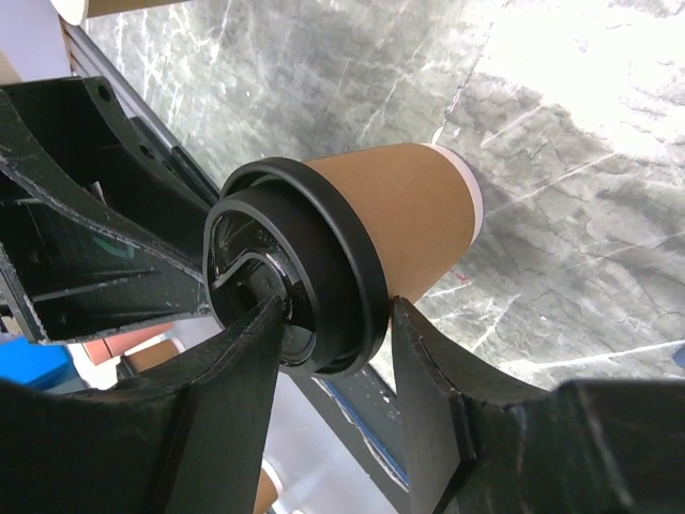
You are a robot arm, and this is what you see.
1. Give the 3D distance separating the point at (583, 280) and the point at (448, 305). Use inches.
3.1
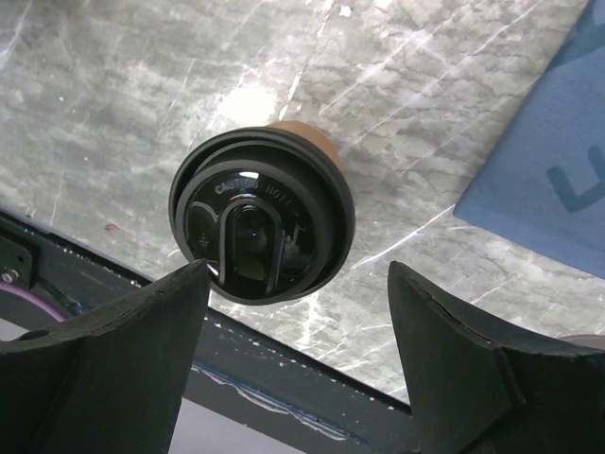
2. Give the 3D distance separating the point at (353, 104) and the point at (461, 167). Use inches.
3.2
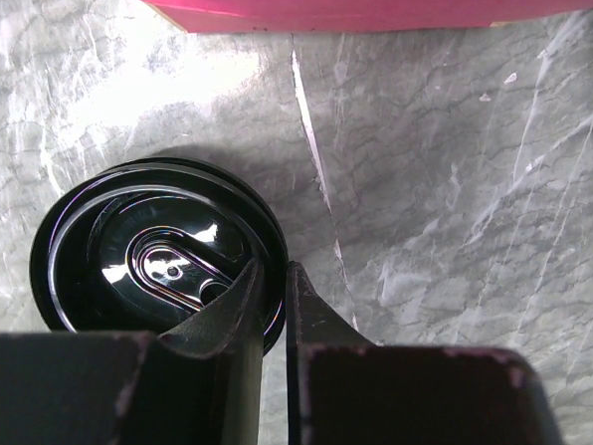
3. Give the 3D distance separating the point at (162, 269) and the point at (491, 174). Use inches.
5.5
